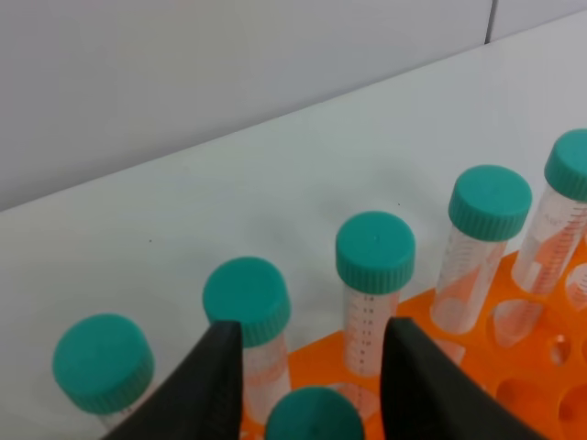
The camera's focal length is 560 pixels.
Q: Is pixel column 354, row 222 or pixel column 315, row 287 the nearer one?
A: That would be pixel column 354, row 222.
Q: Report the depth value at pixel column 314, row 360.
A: 7.8 inches, roughly.
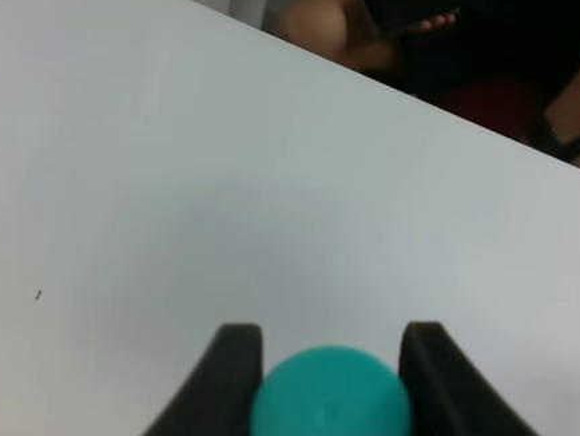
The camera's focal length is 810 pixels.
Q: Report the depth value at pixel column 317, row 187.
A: 19.0 inches, roughly.
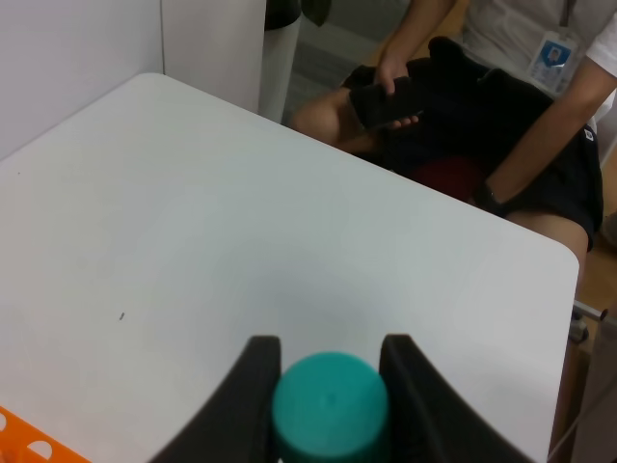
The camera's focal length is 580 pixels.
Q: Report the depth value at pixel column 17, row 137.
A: 19.3 inches, roughly.
